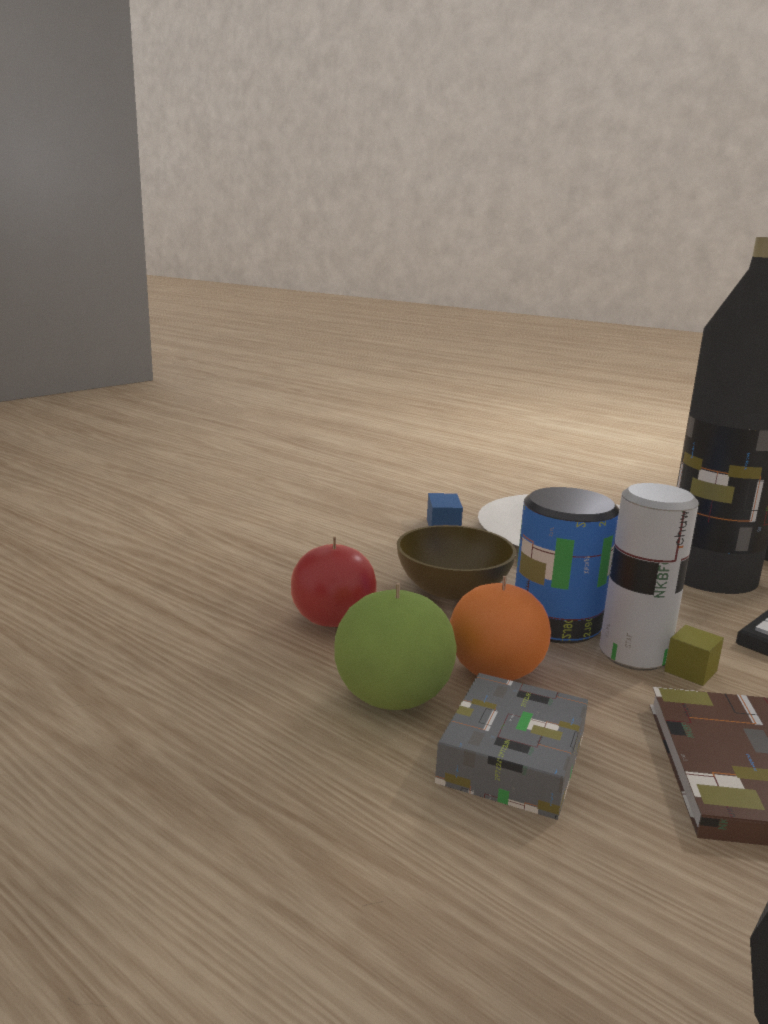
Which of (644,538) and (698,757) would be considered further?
(644,538)

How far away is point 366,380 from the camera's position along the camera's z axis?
168.2 cm

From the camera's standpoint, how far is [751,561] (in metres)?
0.717

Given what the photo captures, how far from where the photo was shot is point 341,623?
524mm

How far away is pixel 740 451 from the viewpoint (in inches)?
26.81

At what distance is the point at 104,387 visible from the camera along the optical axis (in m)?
1.510

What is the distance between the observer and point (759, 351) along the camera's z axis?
65.2cm

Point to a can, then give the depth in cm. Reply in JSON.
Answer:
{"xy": [647, 574], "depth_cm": 56.1}

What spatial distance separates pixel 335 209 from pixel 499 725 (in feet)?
11.866

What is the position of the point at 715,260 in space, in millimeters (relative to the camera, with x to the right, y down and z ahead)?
(1157, -878, 2735)

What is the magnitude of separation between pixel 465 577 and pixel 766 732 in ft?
0.819

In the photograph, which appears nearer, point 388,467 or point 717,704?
point 717,704

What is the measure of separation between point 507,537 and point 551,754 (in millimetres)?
376

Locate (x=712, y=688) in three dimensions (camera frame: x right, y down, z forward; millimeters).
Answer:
(239, 128, 570)

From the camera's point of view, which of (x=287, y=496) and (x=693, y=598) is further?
(x=287, y=496)

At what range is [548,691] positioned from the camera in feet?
1.656

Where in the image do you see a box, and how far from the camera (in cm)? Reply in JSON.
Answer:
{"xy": [513, 744], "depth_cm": 45.1}

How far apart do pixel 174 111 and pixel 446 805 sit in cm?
460.0

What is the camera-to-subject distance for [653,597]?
1.854 ft
